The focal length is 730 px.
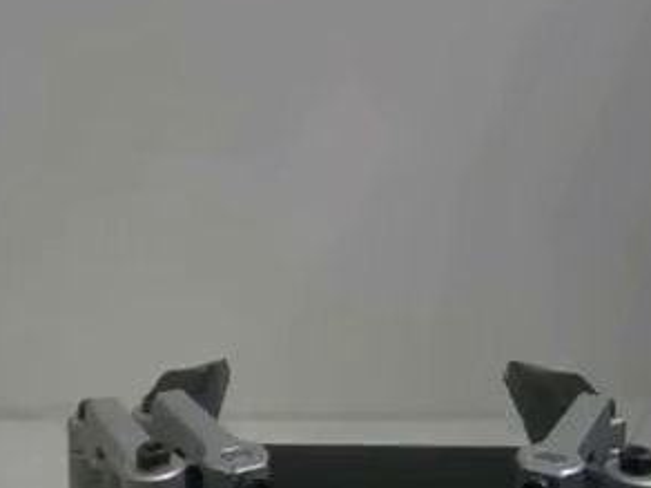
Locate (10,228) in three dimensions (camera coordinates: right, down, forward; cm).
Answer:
(-26.9, -1.4, 62.4)

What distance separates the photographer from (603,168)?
0.566 m

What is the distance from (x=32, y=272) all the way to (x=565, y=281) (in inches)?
17.50

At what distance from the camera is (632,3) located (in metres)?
0.542

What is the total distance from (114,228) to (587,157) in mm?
389

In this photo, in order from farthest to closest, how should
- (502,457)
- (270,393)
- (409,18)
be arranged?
(270,393) → (409,18) → (502,457)

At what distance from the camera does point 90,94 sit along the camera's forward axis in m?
0.601

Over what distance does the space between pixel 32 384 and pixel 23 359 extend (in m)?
0.023

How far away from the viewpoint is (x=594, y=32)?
0.548 metres

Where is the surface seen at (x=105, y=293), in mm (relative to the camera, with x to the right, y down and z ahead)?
(-186, 41, 623)

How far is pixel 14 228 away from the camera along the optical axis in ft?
2.046

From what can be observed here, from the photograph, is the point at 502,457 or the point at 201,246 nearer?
the point at 502,457

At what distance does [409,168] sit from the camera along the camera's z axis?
0.581 meters

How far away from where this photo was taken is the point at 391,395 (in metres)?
0.613

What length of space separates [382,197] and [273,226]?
0.303 ft

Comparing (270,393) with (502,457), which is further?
(270,393)

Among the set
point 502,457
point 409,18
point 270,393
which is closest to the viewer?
point 502,457

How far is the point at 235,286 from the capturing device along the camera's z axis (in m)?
0.611

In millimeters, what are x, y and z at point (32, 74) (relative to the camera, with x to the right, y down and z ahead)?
(-245, -142, 604)

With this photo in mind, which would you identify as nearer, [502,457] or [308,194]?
[502,457]

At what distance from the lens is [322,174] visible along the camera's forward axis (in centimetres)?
58.9

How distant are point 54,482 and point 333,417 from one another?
0.220 meters

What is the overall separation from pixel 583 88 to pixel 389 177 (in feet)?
0.543
